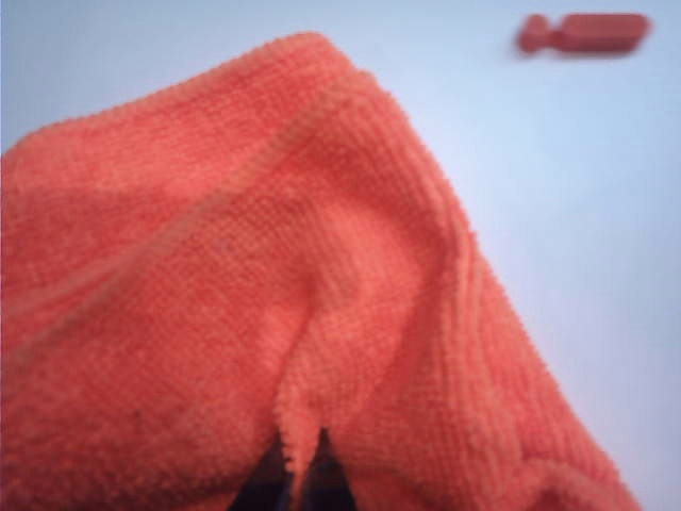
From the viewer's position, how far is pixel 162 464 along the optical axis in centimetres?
10.1

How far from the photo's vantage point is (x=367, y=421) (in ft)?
0.334

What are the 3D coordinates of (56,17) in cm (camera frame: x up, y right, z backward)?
(6.2, -7.6, -12.6)

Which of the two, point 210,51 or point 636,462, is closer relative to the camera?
point 636,462

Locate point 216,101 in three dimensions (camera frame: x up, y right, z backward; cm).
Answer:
(3.8, -3.3, -11.9)

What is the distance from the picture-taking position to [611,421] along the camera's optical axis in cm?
10.3

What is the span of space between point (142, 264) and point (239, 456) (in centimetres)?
4.7

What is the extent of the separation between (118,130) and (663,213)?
0.129m

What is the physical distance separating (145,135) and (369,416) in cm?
8.5

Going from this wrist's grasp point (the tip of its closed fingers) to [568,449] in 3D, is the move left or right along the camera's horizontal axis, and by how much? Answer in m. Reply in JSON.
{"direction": "right", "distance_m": 0.055}

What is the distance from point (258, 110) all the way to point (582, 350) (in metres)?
0.093

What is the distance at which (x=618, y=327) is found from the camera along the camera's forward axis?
0.106 m

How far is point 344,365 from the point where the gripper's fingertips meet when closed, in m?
0.019

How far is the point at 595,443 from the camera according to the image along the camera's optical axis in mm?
102

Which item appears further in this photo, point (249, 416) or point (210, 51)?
point (210, 51)

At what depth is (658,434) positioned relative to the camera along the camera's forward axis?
0.102 metres

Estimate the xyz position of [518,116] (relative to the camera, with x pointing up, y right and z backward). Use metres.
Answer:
(0.034, 0.041, -0.117)

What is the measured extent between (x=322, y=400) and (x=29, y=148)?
0.090 meters

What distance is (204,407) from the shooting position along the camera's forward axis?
0.335 feet

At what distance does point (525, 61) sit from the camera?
11.9 centimetres

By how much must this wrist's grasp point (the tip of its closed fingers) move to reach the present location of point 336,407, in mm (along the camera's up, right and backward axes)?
(6, 7, -8)

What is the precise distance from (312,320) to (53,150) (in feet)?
0.240

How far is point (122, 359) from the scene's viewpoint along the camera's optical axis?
0.344 ft
